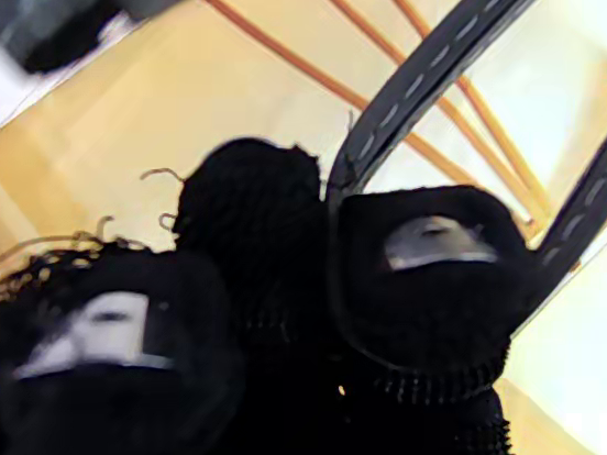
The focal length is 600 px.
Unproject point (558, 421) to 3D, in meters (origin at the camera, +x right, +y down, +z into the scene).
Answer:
(0.207, 0.158, 0.492)

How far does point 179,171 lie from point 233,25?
0.140 metres

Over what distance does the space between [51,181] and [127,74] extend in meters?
0.110

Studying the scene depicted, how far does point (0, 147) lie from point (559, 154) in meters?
0.468

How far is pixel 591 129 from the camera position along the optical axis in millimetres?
547

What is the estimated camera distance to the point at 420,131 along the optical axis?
51.5 cm

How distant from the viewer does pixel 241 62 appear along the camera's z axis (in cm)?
51.5

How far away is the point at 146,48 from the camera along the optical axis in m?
0.506

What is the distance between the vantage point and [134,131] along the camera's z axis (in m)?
0.487

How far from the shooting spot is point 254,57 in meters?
0.517

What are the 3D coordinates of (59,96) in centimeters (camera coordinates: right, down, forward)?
(-19.9, -10.7, 48.5)

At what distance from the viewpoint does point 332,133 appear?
51.1 centimetres

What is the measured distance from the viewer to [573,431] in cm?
49.3

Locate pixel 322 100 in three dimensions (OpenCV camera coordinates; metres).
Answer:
(0.016, -0.107, 0.516)

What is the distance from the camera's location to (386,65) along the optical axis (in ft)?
1.737
